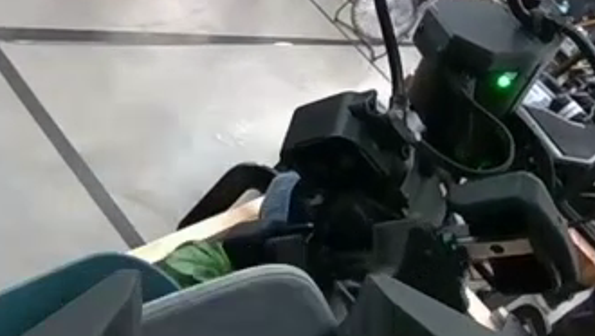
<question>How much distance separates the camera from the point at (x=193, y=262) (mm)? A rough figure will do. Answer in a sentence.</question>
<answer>Measured from the camera, the point at (x=193, y=262) is 379 mm away.</answer>
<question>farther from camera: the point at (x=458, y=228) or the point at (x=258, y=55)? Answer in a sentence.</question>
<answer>Between the point at (x=458, y=228) and the point at (x=258, y=55), the object deeper in the scene is the point at (x=258, y=55).</answer>
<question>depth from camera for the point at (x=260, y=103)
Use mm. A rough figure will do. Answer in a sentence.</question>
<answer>The point at (x=260, y=103) has a depth from the camera of 3249 mm.</answer>
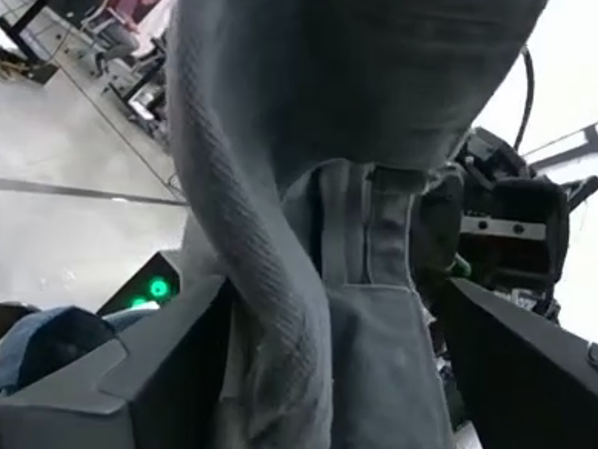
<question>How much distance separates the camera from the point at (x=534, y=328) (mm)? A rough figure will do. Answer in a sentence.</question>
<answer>Measured from the camera, the point at (x=534, y=328) is 81 mm away.</answer>
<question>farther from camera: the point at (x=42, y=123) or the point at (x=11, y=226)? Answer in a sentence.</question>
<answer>Between the point at (x=42, y=123) and the point at (x=11, y=226), the object deeper in the scene is the point at (x=42, y=123).</answer>
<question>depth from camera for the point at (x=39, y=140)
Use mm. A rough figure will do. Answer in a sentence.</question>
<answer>The point at (x=39, y=140) has a depth from the camera of 3496 mm.</answer>
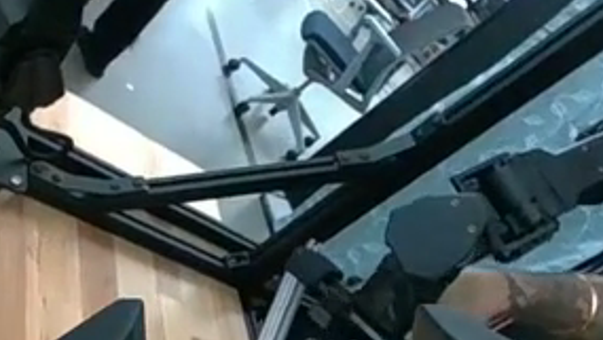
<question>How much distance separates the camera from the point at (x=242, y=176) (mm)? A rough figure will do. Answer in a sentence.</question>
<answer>Measured from the camera, the point at (x=242, y=176) is 684 mm away.</answer>
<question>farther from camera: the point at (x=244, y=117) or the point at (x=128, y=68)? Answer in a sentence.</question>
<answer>Between the point at (x=244, y=117) and the point at (x=128, y=68), the object deeper in the scene is the point at (x=244, y=117).</answer>
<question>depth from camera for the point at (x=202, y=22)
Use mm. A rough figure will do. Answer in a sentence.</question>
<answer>The point at (x=202, y=22) has a depth from the camera of 4228 mm.</answer>
